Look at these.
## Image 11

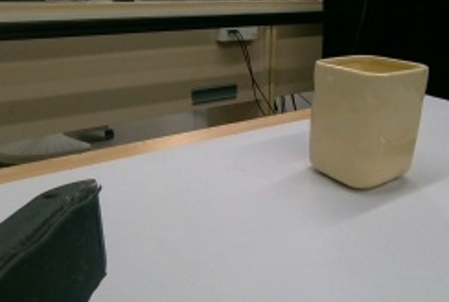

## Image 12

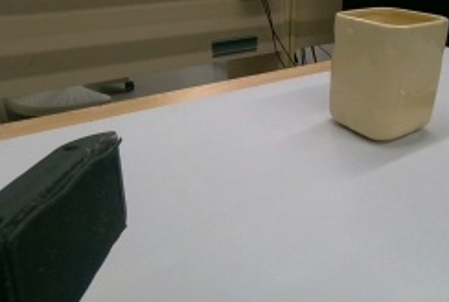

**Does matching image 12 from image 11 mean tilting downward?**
yes

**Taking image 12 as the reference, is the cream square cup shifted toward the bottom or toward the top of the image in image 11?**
toward the bottom

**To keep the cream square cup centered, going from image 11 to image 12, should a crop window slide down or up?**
up

